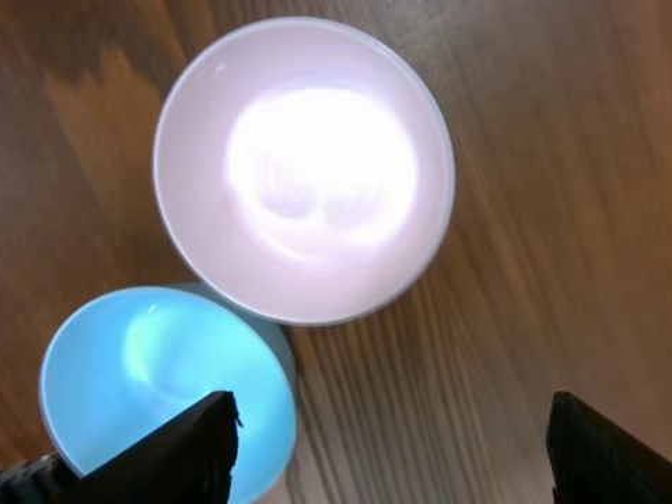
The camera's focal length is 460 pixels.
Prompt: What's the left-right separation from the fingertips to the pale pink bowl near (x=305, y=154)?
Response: Left by 1.7 in

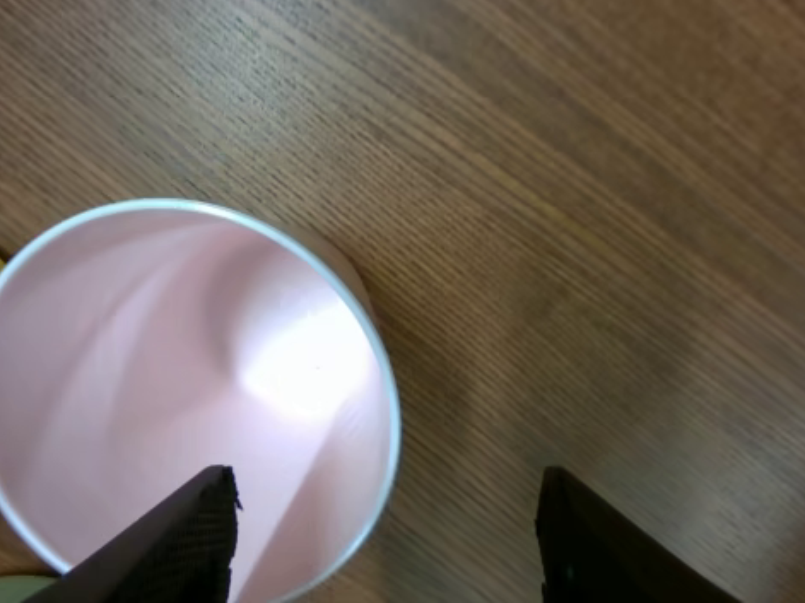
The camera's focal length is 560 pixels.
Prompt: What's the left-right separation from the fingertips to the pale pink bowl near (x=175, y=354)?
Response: Left by 2.6 in

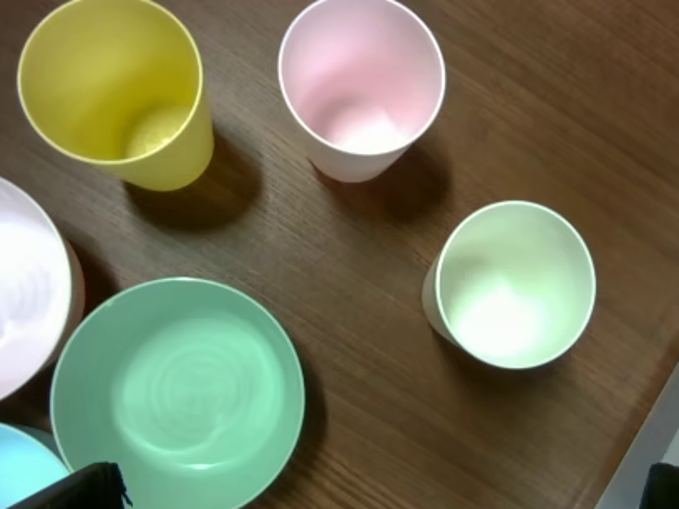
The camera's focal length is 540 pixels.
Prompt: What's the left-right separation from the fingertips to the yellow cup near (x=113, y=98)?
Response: Left by 5.8 in

